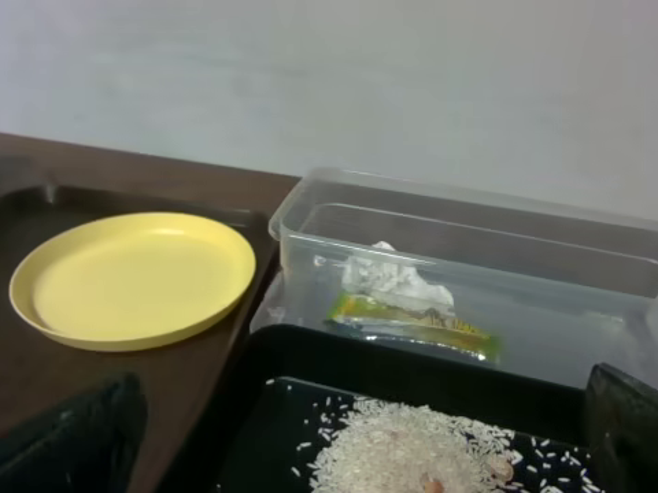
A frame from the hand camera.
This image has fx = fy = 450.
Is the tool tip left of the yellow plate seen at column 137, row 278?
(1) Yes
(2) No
2

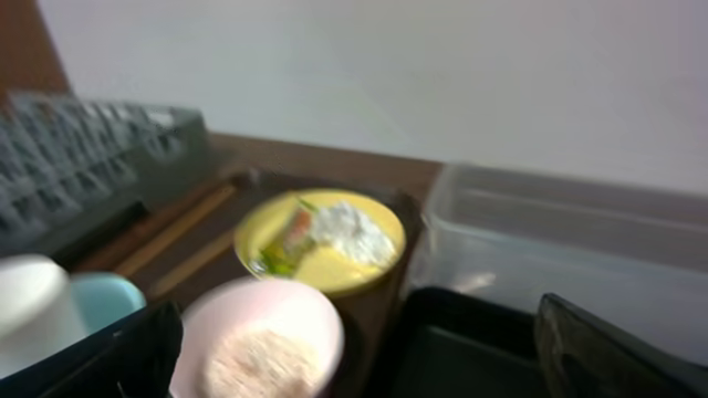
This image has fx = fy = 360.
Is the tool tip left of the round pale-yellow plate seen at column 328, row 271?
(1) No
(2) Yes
1

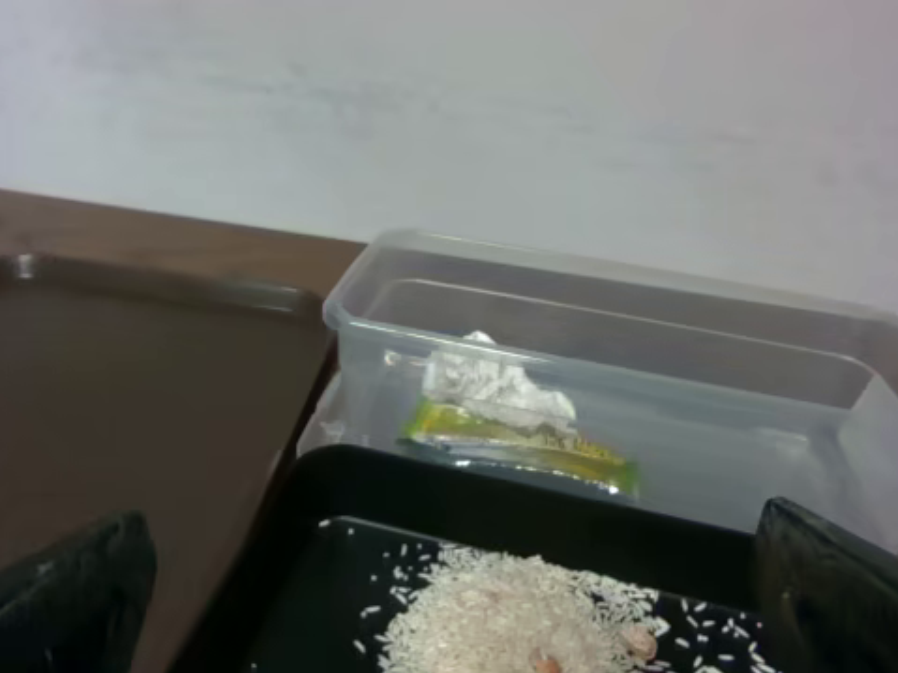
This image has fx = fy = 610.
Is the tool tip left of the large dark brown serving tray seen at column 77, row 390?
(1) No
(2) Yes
1

